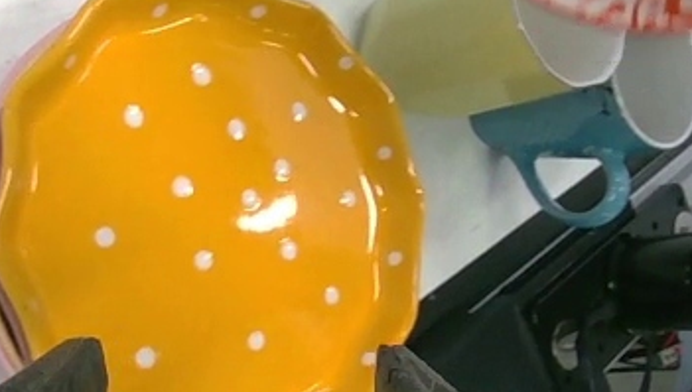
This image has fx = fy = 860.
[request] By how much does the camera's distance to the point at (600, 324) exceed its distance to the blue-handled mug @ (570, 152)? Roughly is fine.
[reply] 9 cm
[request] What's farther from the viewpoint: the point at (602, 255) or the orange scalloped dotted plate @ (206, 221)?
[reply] The point at (602, 255)
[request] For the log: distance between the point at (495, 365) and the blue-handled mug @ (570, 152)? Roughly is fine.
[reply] 13 cm
